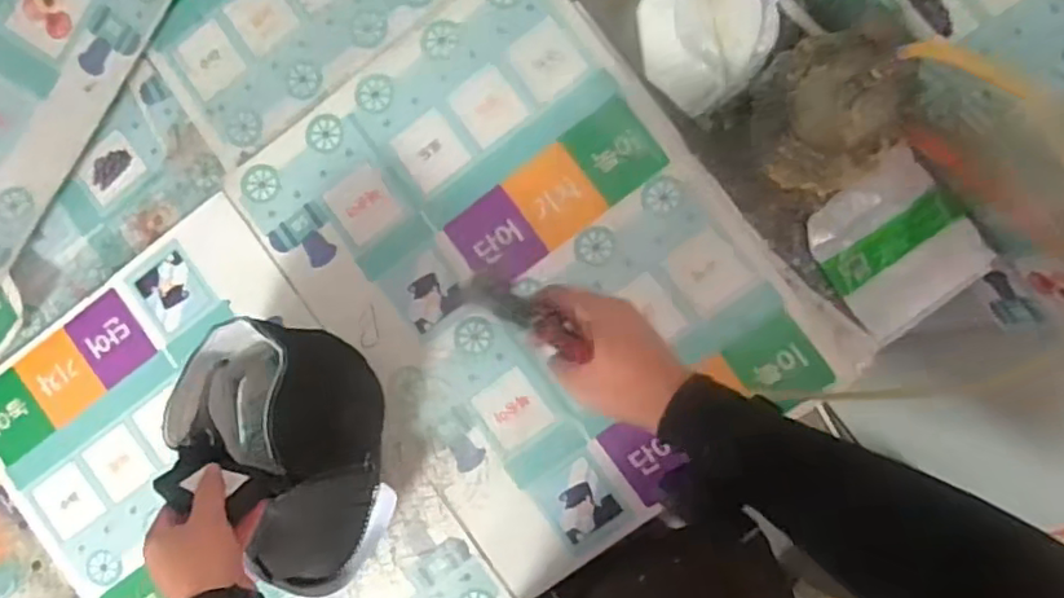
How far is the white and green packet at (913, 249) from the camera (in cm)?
70.1
